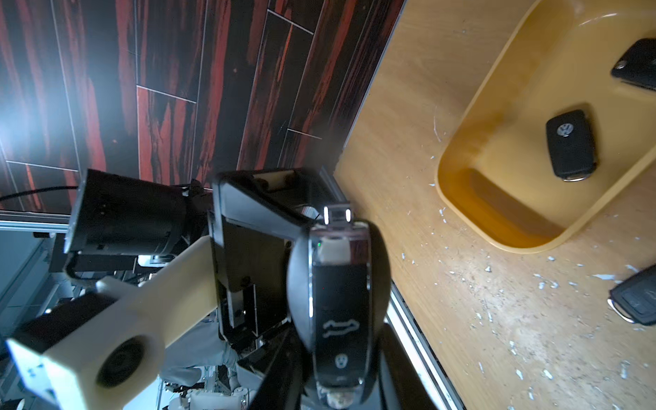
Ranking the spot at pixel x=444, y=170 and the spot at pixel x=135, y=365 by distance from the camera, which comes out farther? Probably the spot at pixel x=444, y=170.
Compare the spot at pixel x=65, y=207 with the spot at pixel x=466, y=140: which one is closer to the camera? Should be the spot at pixel x=466, y=140.
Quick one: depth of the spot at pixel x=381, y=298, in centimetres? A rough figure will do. Its depth is about 7 centimetres.
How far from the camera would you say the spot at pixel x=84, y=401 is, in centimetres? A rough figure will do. Around 9 centimetres.
